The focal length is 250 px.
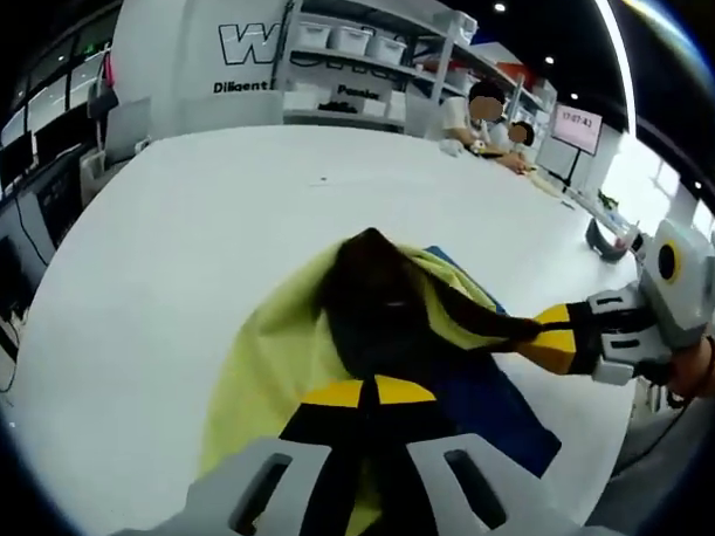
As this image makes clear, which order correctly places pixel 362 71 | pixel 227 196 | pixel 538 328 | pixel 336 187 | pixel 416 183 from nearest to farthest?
pixel 538 328, pixel 227 196, pixel 336 187, pixel 416 183, pixel 362 71

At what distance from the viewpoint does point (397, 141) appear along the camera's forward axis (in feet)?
2.80

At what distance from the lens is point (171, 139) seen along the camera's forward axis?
583 millimetres

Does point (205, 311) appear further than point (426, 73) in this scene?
No

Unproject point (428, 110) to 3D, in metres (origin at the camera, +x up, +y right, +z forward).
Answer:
(1.222, 0.549, 1.590)

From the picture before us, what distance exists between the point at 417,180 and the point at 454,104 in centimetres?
121.8

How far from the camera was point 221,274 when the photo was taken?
20.4 cm

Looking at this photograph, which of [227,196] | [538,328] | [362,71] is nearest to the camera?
[538,328]

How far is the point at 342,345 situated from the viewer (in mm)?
143

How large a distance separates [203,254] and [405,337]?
0.684 ft

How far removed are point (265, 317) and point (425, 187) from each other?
43.1cm

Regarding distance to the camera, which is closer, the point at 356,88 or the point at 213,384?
the point at 213,384

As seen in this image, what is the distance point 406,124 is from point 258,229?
1745 millimetres

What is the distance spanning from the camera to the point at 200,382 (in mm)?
128

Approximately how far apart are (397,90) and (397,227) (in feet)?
9.84

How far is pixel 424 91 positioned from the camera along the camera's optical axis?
8.056 feet

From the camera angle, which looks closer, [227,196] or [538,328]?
[538,328]

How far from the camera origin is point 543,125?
10.131 feet

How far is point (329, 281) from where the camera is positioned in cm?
16.8

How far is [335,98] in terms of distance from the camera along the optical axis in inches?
87.04

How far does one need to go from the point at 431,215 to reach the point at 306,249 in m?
0.22

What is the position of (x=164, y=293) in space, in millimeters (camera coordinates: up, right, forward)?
(-22, -173, 172)

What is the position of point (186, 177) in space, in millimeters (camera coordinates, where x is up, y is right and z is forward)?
(165, -313, 352)
